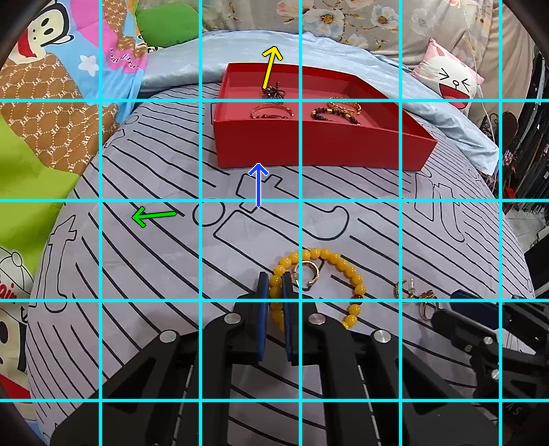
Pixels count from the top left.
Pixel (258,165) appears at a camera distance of 18.4 cm.
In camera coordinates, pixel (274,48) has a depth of 44.8 cm.
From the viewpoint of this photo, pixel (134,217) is 14.3 cm away.
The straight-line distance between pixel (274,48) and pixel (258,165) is 51.6 cm.
